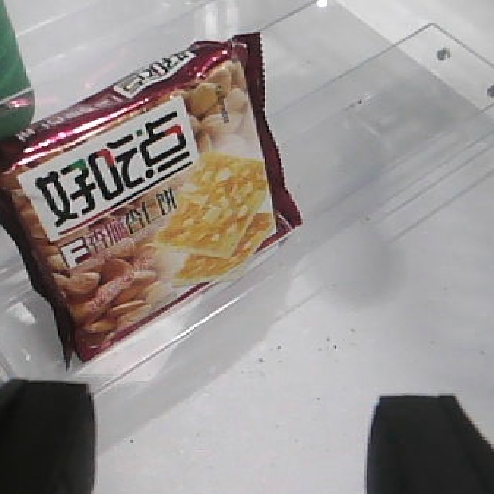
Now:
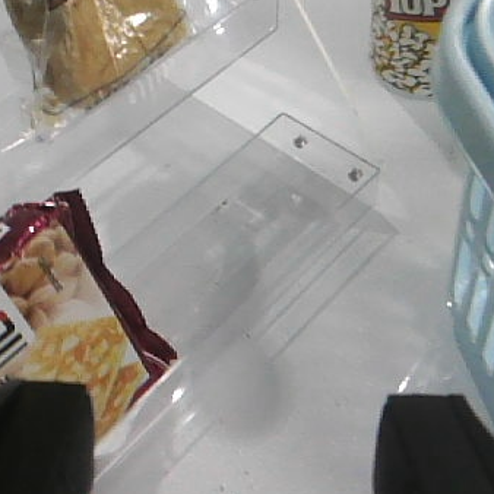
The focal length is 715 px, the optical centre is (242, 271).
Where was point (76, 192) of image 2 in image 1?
[256, 35]
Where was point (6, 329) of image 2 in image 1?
[179, 143]
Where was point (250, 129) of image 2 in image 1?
[390, 39]
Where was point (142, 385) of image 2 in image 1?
[270, 236]
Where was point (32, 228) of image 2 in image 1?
[215, 58]
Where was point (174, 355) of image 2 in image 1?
[299, 220]
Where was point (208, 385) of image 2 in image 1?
[323, 255]
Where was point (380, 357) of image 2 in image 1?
[491, 257]
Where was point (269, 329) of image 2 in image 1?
[388, 217]
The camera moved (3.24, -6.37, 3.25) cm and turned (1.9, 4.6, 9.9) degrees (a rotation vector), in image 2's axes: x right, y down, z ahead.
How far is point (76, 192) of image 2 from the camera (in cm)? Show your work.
Same point in image 1: (256, 35)
Lens distortion: small
Corrected for the turn = (256, 35) rotated by (-1.9, -4.6, -9.9) degrees = (160, 66)
Disparity in y = 66 − 192 = -126 px
Pixels from centre = 66 − 271 = -205 px
Depth = (focal length × move down − pixels from centre × move ahead) / disparity = (715 × (-6.37) − (-205) × 3.25) / (-126) = (-4554.55 − (-666.25)) / (-126) = -3888.3 / (-126) = 30.9 cm
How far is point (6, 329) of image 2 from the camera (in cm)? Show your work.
Same point in image 1: (179, 143)
Lens distortion: small
Corrected for the turn = (179, 143) rotated by (-1.9, -4.6, -9.9) degrees = (102, 184)
Disparity in y = 184 − 329 = -145 px
Pixels from centre = 184 − 271 = -87 px
Depth = (focal length × move down − pixels from centre × move ahead) / disparity = (715 × (-6.37) − (-87) × 3.25) / (-145) = (-4554.55 − (-282.75)) / (-145) = -4271.8 / (-145) = 29.5 cm
